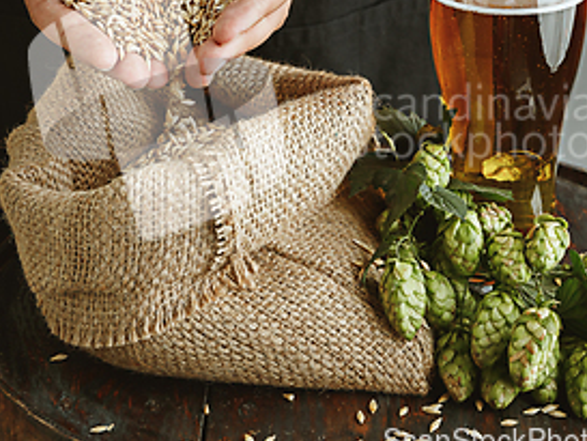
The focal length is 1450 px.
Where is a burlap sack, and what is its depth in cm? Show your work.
Position in the image: (209, 231)
Edge pixels: (7, 145), (428, 334)
Apparent span = √((428 − 7)² + (334 − 145)²) = 461 px
True span ≈ 23.5 cm
Distance from the camera = focal length × true span ÷ apparent span = 1450 × 23.5 ÷ 461 = 73.9 cm
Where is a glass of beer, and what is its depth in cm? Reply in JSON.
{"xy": [510, 35], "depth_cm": 79.4}
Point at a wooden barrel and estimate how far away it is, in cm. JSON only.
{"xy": [323, 424], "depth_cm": 72.0}
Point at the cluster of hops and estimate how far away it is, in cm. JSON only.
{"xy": [512, 297], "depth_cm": 72.7}
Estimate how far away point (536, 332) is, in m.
0.701
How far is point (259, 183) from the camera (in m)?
0.746
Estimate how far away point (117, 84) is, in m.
0.837
